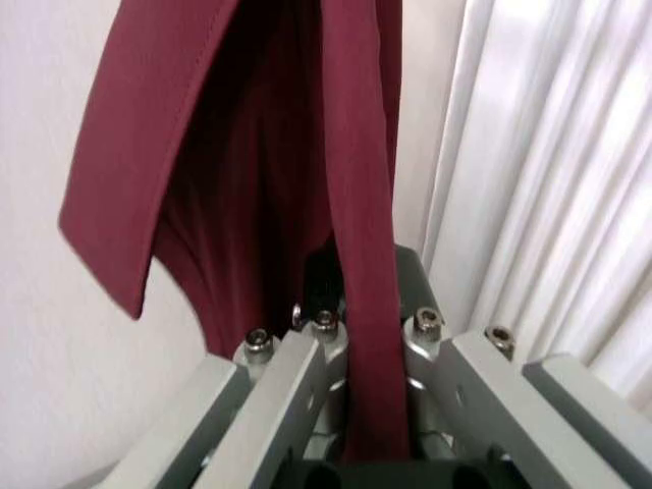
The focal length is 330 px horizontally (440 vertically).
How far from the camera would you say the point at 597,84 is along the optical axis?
0.391 m

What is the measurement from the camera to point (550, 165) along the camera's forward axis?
435 mm

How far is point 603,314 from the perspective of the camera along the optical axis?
0.430 metres

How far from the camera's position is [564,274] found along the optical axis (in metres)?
0.452

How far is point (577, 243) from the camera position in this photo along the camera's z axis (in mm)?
433

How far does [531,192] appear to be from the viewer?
46.0 centimetres

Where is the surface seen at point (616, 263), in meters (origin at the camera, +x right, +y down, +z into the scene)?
(0.365, 0.016, 0.407)

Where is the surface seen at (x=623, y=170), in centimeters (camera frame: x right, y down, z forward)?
(35.8, -6.8, 39.0)

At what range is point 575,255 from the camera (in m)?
0.437

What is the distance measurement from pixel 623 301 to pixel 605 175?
121 millimetres

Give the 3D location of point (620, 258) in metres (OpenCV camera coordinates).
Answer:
(0.367, 0.011, 0.404)

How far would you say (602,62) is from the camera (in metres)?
0.390

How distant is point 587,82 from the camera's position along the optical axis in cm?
39.2
